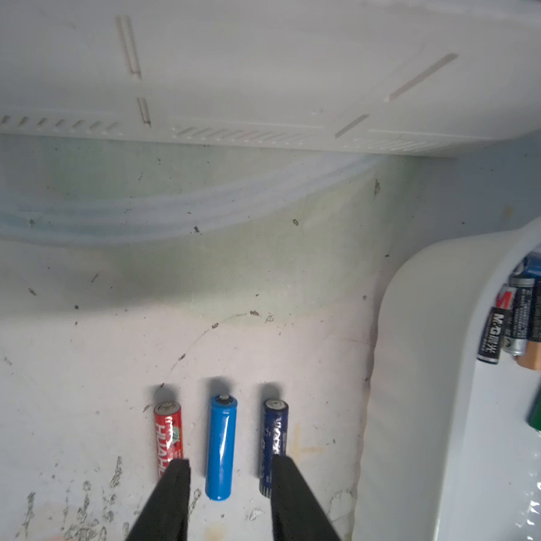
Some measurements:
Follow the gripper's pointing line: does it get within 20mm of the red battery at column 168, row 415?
no
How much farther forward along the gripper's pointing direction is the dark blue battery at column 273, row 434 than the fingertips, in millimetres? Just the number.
44
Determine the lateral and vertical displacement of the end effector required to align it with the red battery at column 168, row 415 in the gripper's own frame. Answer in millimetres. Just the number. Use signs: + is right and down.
[-30, +29]
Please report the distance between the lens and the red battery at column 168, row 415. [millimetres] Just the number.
145
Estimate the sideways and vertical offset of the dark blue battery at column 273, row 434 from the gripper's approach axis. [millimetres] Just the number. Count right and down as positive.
[+22, +46]
